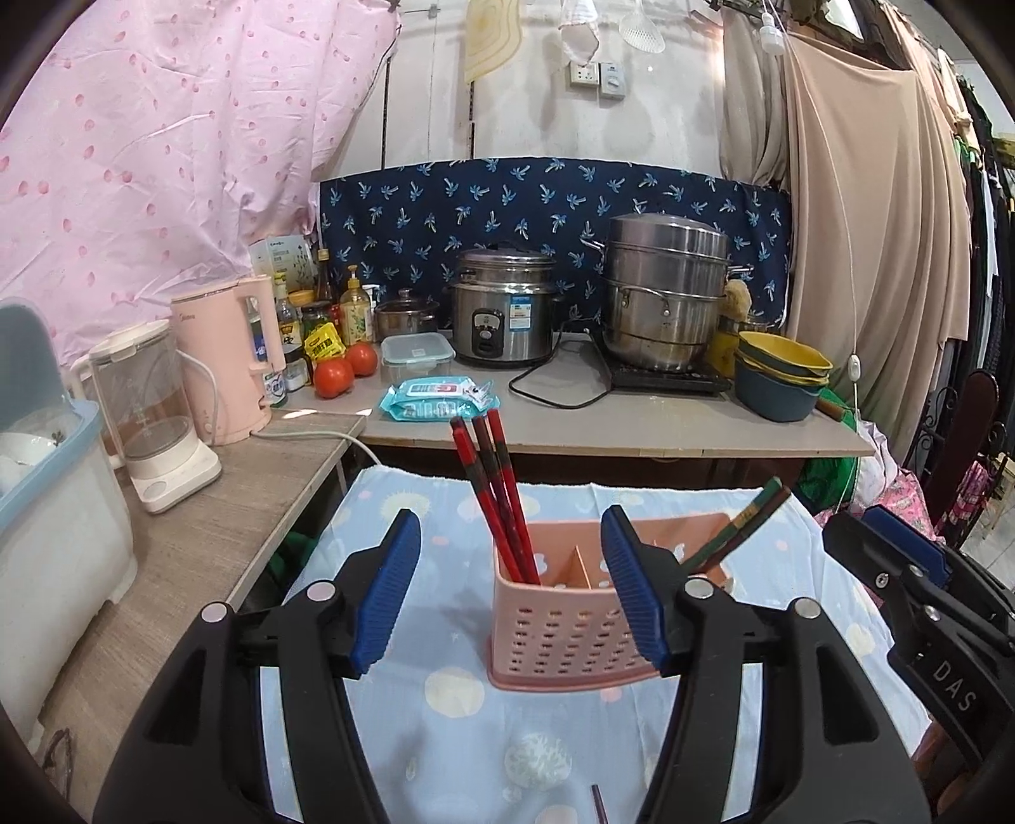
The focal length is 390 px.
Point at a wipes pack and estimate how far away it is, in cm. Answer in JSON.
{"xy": [438, 399], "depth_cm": 65.1}
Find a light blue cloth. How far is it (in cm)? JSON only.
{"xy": [443, 728], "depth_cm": 22.8}
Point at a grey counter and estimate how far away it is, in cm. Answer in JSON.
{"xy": [634, 424], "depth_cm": 66.6}
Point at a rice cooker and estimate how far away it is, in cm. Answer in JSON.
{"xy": [504, 316], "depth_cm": 81.9}
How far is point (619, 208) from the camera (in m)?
0.951
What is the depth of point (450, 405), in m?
0.652
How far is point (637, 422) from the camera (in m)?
0.678
